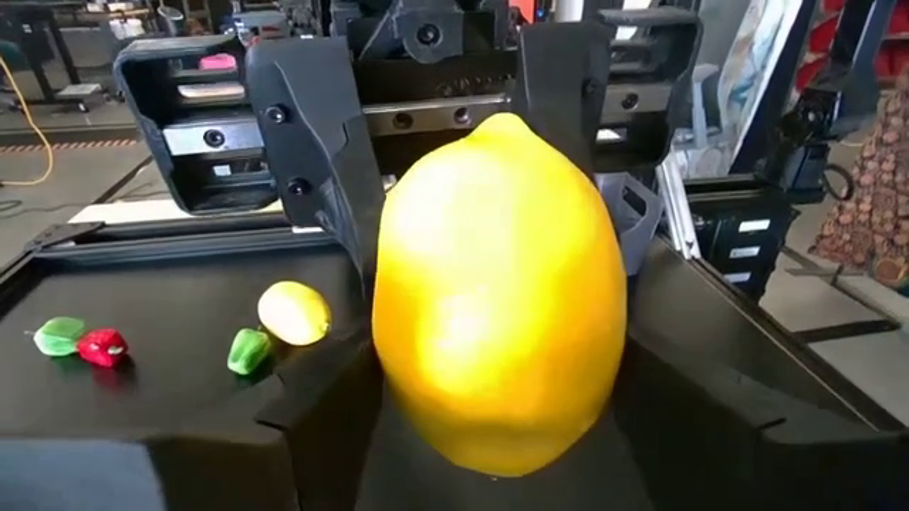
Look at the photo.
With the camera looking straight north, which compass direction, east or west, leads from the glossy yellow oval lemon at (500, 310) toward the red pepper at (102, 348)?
West

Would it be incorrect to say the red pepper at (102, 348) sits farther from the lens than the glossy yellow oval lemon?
No

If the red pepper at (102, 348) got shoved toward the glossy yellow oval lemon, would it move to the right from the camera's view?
Yes

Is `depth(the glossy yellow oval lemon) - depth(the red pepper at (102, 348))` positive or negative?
Negative

